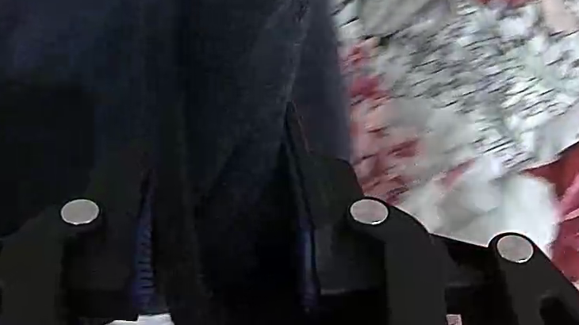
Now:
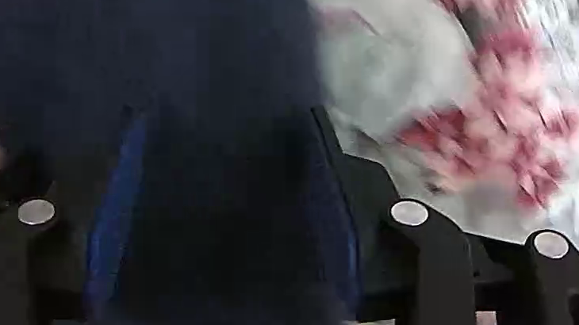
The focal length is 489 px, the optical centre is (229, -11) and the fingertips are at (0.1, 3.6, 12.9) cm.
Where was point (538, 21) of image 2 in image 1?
[380, 72]
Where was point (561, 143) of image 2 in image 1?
[403, 163]
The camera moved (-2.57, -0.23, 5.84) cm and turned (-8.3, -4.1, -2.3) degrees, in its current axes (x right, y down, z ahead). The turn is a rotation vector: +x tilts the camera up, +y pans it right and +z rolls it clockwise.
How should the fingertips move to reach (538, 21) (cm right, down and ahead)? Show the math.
In image 1: (380, 72)
Lens distortion: too large to triangulate
Depth by eye ≈ 14.0 cm
Right of the camera ≈ 10.4 cm
Down from the camera ≈ 1.1 cm
Offset = (right, down, depth) − fingertips = (10.4, 1.1, 14.0) − (0.1, 3.6, 12.9) = (10.3, -2.5, 1.1) cm
Between the fingers? no
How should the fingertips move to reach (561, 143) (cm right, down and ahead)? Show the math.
In image 1: (403, 163)
Lens distortion: too large to triangulate
Depth by eye ≈ 12.5 cm
Right of the camera ≈ 10.7 cm
Down from the camera ≈ 5.0 cm
Offset = (right, down, depth) − fingertips = (10.7, 5.0, 12.5) − (0.1, 3.6, 12.9) = (10.6, 1.4, -0.4) cm
Between the fingers? no
